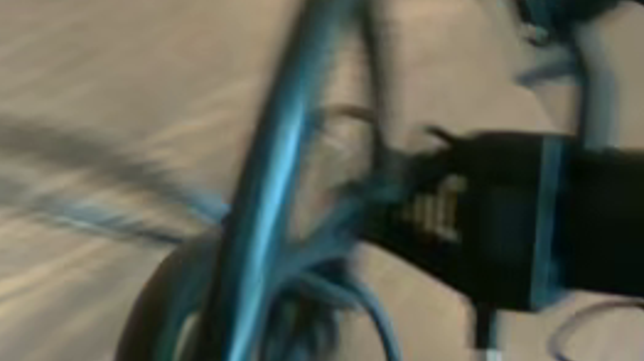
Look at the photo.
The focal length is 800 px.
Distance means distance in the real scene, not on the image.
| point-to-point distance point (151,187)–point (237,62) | 0.146 m |
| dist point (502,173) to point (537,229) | 0.025 m |
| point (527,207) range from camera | 0.313 m |
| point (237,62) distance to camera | 0.567 m |
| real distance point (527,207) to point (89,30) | 0.282 m |
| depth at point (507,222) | 0.316 m |
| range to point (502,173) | 0.320 m |
